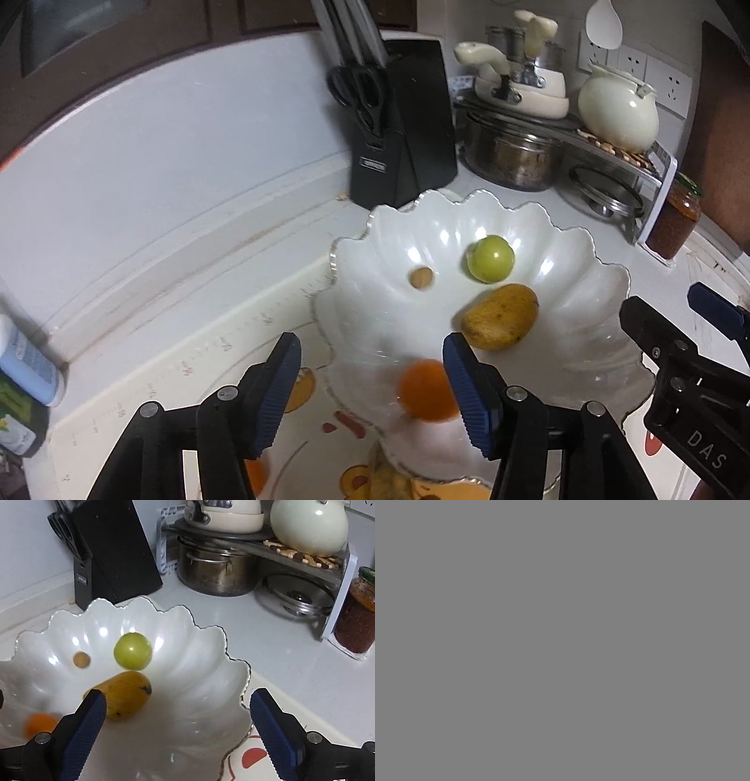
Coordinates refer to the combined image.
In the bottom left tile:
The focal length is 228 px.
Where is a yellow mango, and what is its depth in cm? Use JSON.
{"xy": [126, 697], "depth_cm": 21.9}
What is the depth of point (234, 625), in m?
0.40
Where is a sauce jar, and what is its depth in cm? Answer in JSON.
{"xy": [364, 612], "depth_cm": 28.4}
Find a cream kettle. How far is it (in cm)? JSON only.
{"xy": [309, 519], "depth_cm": 30.0}
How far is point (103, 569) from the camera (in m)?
0.36
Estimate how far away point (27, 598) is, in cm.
37.6
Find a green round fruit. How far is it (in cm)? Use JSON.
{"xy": [133, 651], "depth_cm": 26.6}
